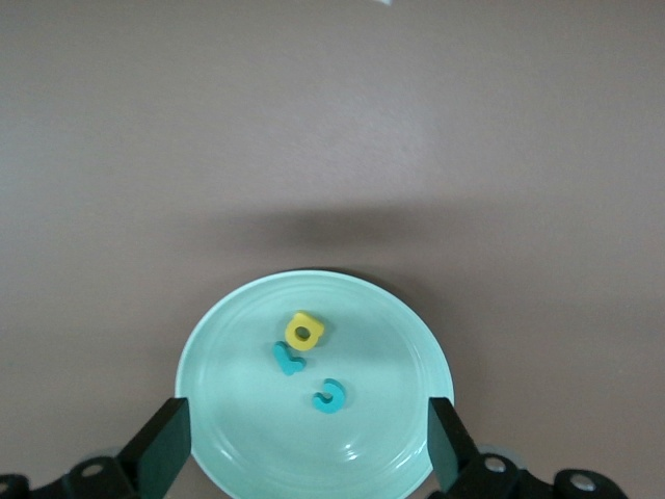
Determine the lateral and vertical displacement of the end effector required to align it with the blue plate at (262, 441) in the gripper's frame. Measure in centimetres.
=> left: 4.6 cm, down: 9.4 cm
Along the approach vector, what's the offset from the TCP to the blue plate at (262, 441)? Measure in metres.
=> 0.135 m
